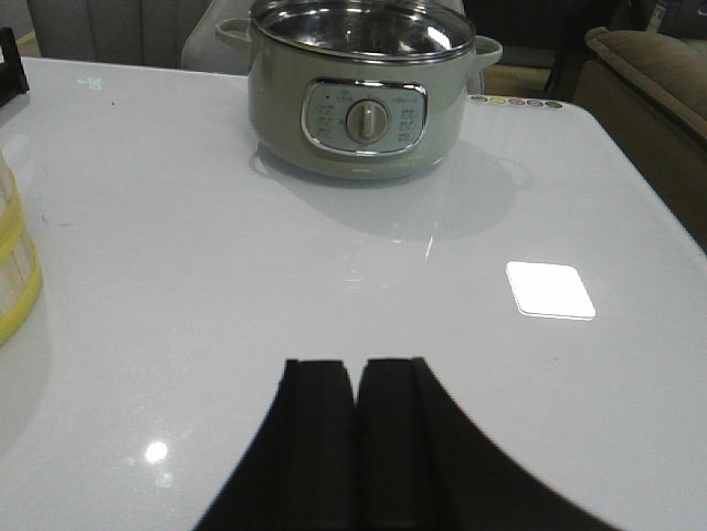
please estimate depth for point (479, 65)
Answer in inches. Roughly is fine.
23
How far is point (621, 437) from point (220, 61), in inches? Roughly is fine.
30
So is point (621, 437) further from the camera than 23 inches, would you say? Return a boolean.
false
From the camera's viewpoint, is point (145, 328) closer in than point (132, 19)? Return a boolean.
true
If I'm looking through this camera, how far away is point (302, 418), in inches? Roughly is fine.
4
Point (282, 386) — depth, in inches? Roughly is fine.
4
